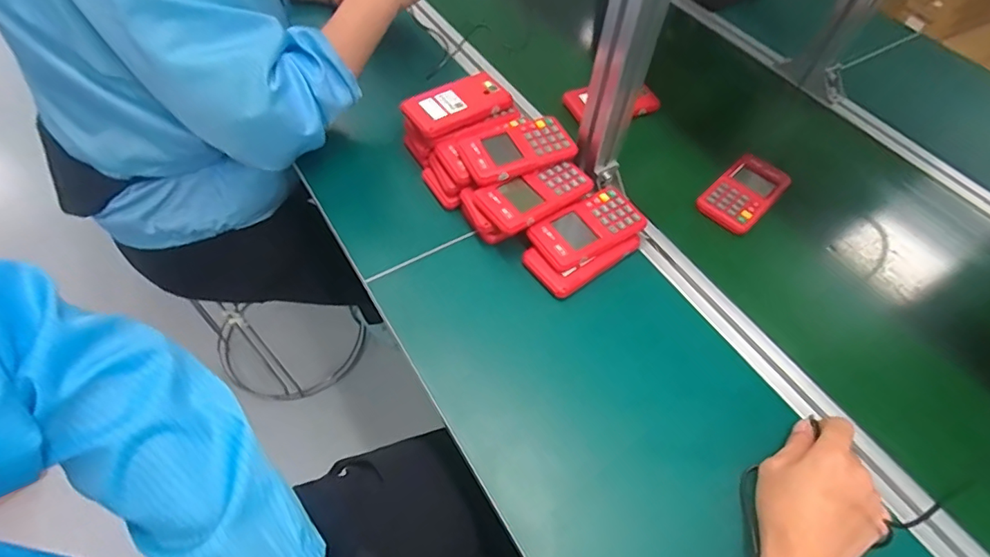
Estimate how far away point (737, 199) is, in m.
0.647
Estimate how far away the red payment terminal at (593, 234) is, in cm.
58.4
